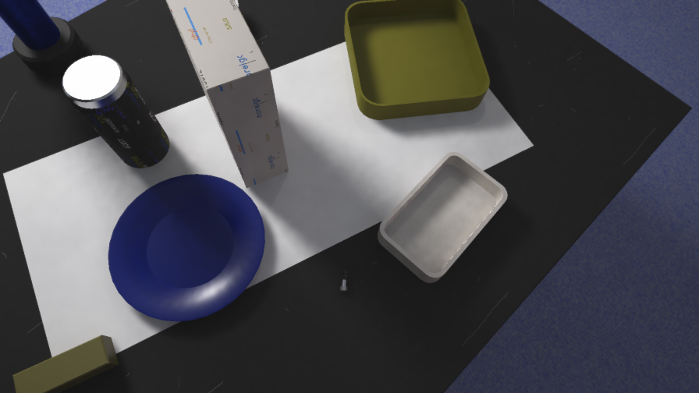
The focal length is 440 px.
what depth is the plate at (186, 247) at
54.4 centimetres
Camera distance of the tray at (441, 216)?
57.6 centimetres
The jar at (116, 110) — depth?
47.3 centimetres
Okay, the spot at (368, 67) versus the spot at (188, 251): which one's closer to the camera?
the spot at (188, 251)
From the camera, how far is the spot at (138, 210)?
55.1 centimetres
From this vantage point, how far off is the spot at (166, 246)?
54.3 centimetres
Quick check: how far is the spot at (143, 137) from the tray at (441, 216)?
38.2 centimetres
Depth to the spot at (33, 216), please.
55.6 centimetres
